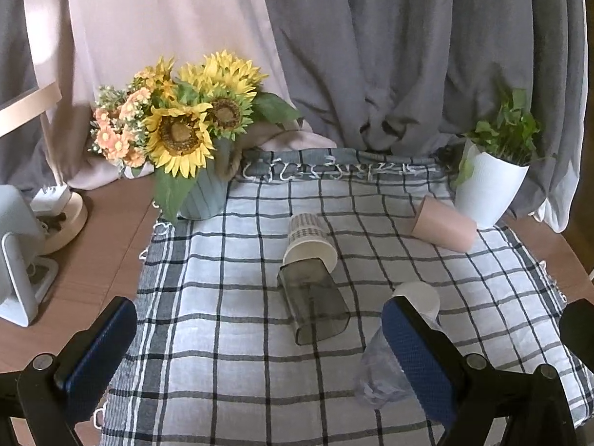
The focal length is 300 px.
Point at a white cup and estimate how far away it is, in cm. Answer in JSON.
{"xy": [309, 242], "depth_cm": 37.3}
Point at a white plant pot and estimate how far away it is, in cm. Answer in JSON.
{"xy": [482, 198], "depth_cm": 43.1}
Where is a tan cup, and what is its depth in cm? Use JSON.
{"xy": [439, 224], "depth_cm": 40.8}
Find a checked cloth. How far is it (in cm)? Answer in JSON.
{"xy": [228, 418], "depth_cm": 26.3}
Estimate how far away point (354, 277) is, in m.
0.405
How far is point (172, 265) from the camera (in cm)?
43.8
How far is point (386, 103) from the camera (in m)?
0.524
